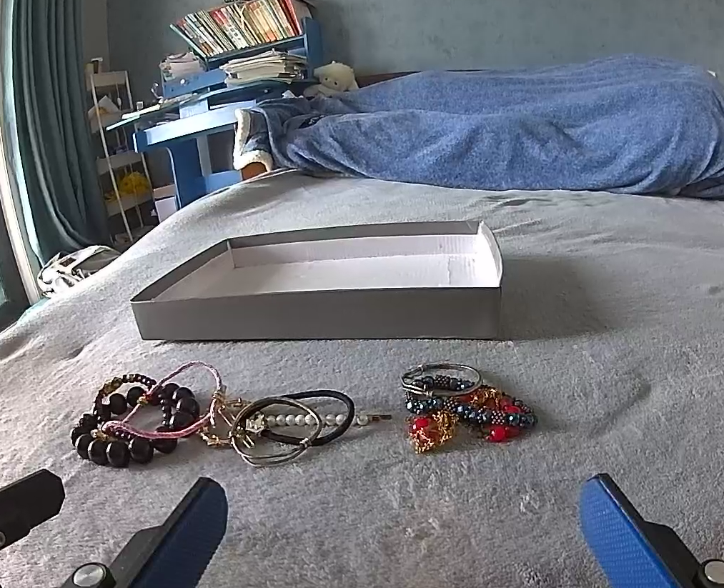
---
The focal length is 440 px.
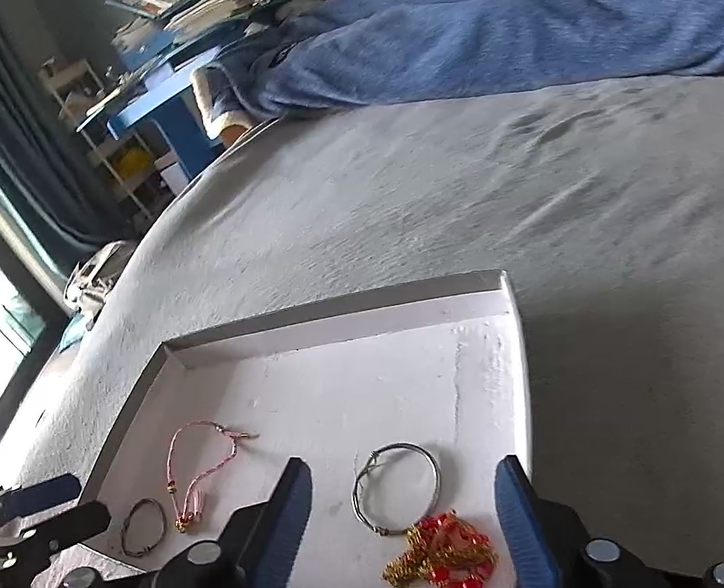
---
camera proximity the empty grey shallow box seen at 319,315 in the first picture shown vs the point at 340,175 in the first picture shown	The empty grey shallow box seen at 319,315 in the first picture shown
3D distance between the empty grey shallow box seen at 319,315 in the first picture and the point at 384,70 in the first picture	174.4 centimeters
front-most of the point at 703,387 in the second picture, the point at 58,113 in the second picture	The point at 703,387 in the second picture
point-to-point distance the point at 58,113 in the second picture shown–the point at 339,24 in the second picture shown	151.2 centimeters
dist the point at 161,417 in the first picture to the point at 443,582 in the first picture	19.6 centimeters
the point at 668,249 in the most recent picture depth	25.8 centimeters
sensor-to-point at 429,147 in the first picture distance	105.3 centimeters
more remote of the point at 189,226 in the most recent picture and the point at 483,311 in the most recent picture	The point at 189,226 in the most recent picture
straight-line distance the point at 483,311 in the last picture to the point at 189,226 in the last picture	52.3 centimeters
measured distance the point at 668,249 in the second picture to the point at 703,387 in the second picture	12.3 centimeters
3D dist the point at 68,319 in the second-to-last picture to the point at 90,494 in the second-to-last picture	31.0 centimeters
